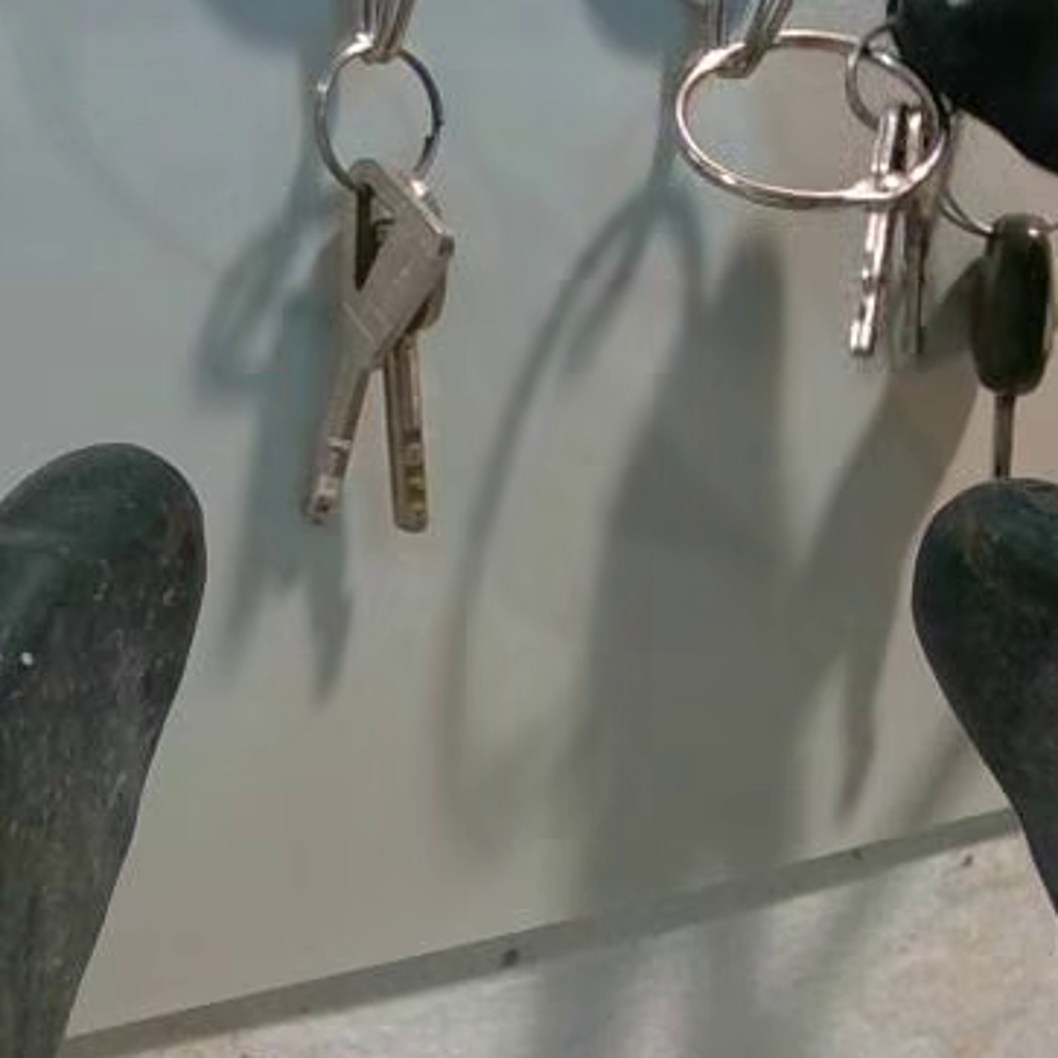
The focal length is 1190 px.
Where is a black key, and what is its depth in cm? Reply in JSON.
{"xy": [1015, 316], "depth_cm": 20.8}
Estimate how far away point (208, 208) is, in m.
0.171
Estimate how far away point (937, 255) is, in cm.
22.2
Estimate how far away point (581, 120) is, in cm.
19.0
